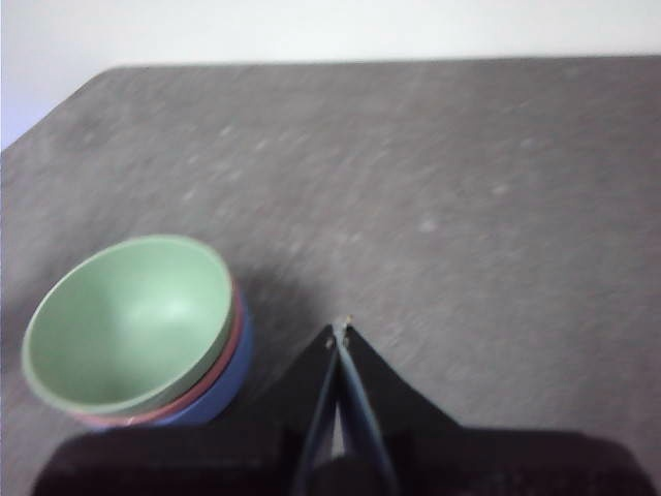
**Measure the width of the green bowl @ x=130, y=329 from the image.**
148 millimetres

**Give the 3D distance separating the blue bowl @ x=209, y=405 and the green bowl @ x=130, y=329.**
121 millimetres

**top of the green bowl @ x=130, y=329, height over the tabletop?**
117 millimetres

